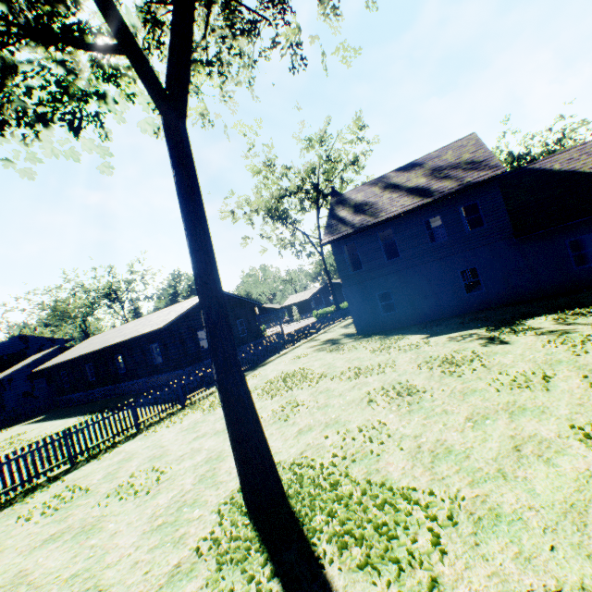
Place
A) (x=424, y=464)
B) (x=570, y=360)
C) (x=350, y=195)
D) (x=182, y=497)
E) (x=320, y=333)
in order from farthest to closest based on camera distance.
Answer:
(x=320, y=333) → (x=350, y=195) → (x=570, y=360) → (x=182, y=497) → (x=424, y=464)

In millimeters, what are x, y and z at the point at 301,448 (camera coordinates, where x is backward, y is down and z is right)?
(-6812, 3502, 117)

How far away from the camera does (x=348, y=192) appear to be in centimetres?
2488

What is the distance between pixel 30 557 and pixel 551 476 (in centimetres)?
901

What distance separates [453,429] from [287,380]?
8.74 meters

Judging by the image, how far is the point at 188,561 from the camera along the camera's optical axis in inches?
172

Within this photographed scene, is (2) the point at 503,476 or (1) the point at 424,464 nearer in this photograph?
(2) the point at 503,476

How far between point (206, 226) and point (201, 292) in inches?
46.9

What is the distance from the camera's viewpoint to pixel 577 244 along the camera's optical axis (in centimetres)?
2147

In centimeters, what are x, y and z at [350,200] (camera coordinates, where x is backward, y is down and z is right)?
(-2362, -764, 432)

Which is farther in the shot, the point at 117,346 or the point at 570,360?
the point at 117,346

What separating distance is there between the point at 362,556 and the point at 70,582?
4.64 m

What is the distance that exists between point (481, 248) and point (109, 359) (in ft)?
97.9

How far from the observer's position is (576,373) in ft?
21.5

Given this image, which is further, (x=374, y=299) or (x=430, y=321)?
(x=374, y=299)

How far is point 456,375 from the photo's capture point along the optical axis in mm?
8297

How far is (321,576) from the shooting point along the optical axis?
3.49 m

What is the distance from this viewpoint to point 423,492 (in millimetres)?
4328

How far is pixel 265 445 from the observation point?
5152mm

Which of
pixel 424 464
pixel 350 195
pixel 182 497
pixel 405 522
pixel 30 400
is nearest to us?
pixel 405 522

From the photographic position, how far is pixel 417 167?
21391 mm

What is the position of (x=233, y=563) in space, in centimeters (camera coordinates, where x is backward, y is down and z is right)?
(-406, 368, -86)

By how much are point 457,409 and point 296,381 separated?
7.59m
